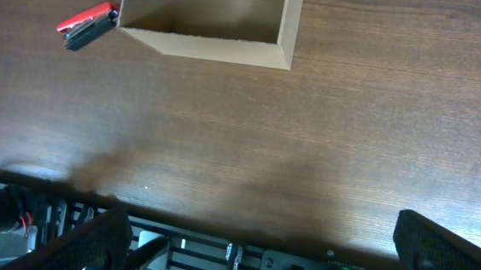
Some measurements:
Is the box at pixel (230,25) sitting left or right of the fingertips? Left.
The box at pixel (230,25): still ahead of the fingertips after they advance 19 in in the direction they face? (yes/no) No.
